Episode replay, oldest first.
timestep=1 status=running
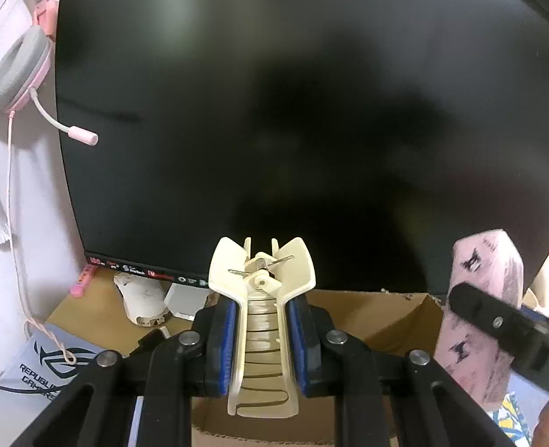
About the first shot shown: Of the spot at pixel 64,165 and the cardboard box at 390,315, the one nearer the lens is the spot at pixel 64,165.
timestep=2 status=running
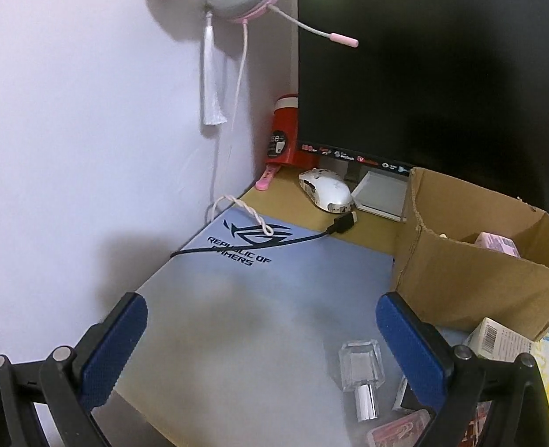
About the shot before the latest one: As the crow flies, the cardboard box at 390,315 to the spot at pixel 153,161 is 28 cm.
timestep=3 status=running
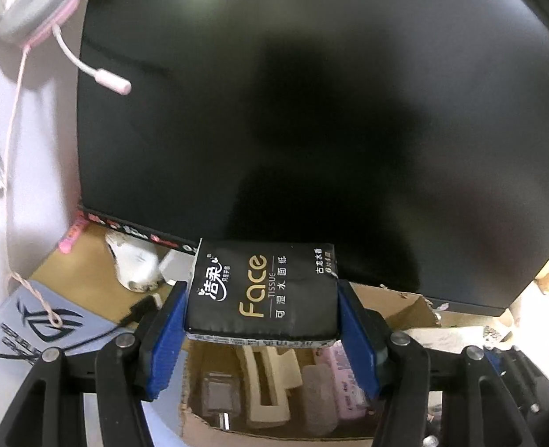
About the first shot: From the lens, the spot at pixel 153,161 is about 20 cm away.
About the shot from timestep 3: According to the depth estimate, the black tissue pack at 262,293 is 11 cm from the camera.
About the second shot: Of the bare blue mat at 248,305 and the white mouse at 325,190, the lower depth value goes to the bare blue mat.
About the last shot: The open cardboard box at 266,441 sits 13 cm from the camera.
